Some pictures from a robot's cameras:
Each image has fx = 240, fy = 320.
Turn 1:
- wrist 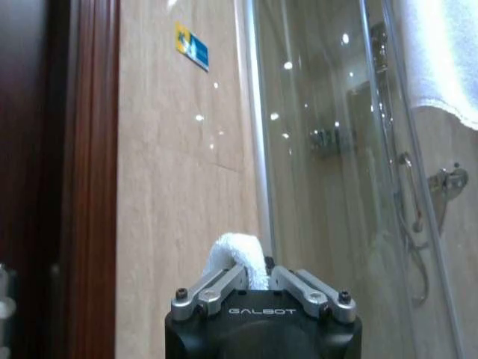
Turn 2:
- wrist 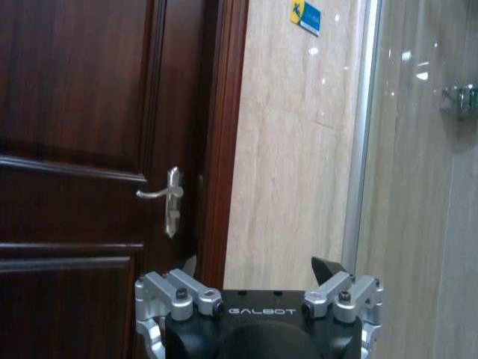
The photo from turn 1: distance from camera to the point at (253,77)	924 millimeters
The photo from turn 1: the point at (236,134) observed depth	786 millimeters
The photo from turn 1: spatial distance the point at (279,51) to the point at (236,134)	379 millimeters
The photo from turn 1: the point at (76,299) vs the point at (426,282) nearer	the point at (76,299)
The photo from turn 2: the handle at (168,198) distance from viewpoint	641 millimeters
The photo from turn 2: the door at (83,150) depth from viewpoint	563 millimeters
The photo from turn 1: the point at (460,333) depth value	563 millimeters
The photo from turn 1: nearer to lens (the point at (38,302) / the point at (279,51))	the point at (38,302)
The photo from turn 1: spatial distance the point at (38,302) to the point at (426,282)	796 millimeters
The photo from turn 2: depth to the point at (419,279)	1112 millimeters
